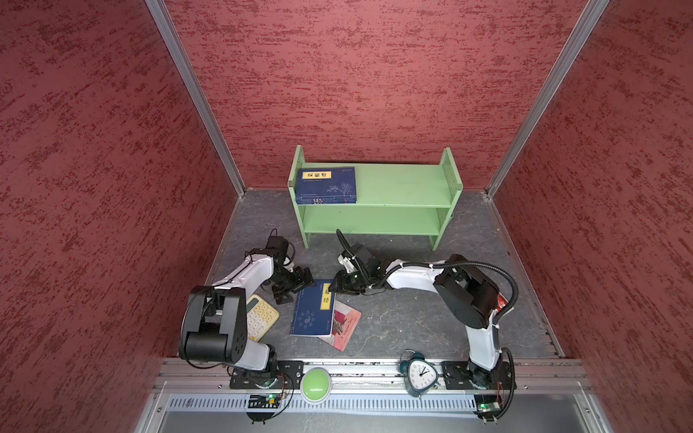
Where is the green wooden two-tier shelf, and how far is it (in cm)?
(390, 199), 82.0 cm
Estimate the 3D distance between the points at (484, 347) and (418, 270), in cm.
22.7
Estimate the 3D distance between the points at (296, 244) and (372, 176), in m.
0.410
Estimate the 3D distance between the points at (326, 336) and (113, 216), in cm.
63.6
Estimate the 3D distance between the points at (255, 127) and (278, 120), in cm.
9.9
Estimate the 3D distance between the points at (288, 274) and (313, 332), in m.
0.212
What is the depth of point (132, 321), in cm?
66.3
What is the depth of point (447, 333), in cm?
83.7
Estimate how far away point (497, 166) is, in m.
1.174
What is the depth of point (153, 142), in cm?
72.8
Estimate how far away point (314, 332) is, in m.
0.826
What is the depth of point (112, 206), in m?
0.605
